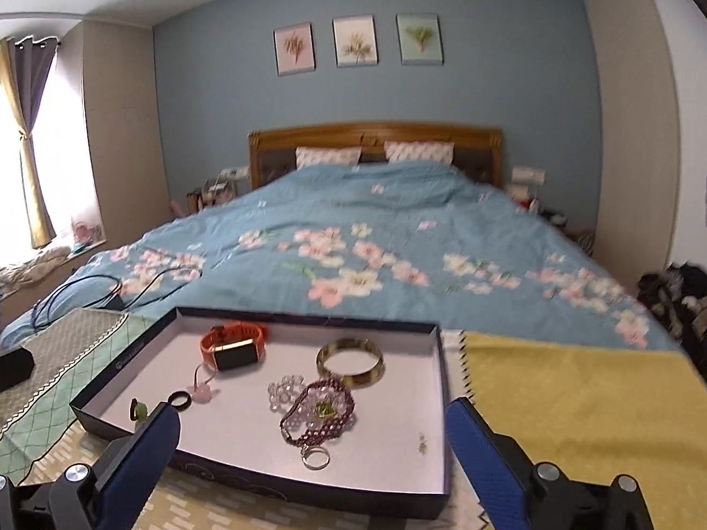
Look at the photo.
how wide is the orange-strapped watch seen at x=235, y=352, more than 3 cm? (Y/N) Y.
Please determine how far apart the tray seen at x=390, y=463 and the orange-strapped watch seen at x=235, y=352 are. 17.4 cm
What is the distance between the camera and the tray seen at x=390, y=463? Around 20.7 cm.
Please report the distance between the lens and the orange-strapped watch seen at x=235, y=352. That's 30.6 cm.
